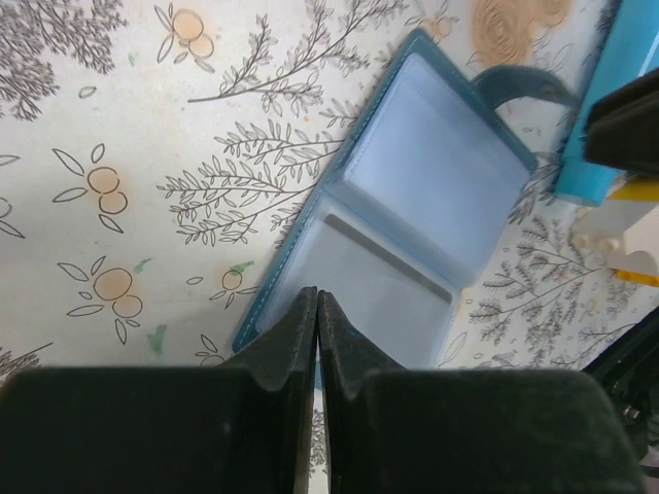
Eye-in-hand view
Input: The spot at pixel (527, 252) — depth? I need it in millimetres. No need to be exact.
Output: roughly 239mm
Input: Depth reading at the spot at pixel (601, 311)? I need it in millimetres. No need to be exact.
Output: roughly 287mm
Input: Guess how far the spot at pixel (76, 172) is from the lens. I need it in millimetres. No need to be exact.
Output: roughly 133mm
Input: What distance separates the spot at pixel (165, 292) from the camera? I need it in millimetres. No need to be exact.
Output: roughly 153mm
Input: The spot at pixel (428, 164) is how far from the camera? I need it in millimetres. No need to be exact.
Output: roughly 182mm
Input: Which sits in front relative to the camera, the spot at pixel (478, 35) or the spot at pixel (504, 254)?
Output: the spot at pixel (478, 35)
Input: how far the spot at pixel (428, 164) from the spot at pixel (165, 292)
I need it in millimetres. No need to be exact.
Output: roughly 125mm
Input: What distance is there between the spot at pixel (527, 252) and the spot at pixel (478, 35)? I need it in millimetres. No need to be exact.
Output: roughly 124mm
